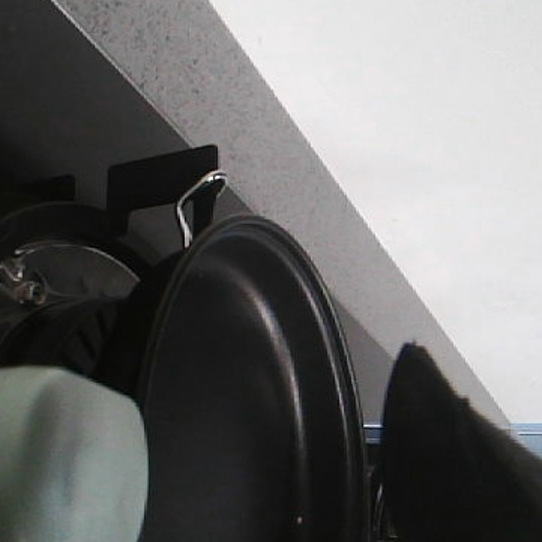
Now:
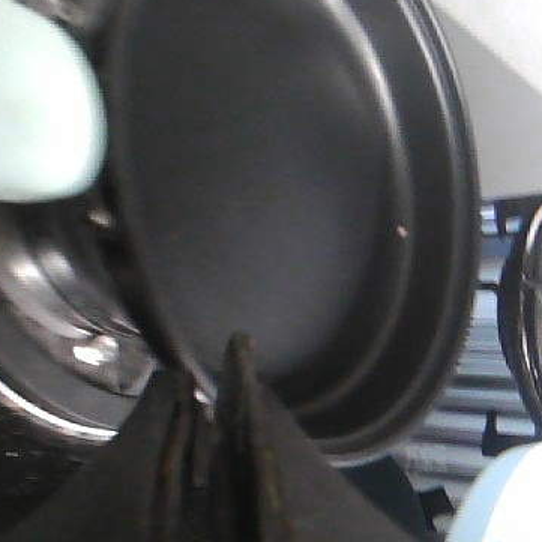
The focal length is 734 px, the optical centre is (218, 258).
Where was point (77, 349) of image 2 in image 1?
out of view
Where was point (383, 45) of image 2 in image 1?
[301, 355]
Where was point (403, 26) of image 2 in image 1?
[319, 343]
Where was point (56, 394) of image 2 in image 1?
out of view
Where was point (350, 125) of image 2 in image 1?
[268, 420]
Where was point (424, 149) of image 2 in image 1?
[326, 447]
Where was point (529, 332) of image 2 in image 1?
out of view
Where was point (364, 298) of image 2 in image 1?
out of view
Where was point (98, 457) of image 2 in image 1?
on the gripper
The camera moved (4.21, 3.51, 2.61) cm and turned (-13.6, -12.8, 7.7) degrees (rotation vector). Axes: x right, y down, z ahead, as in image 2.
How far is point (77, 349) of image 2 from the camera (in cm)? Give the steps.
In image 1: out of view, so can't triangulate
Depth by eye ≈ 22.6 cm
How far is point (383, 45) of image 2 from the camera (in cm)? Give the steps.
In image 1: (301, 355)
Lens distortion: small
Corrected for the turn = (301, 355) rotated by (13.6, 12.8, -7.7) degrees = (475, 156)
Shift in y = 156 − 45 = 111 px
Pixels from centre = 156 − 258 = -102 px
Depth = (focal length × move down − pixels from centre × move ahead) / shift = (734 × 3.51 − (-102) × 2.61) / 111 = (2576.34 − (-266.22)) / 111 = 2842.56 / 111 = 25.6 cm
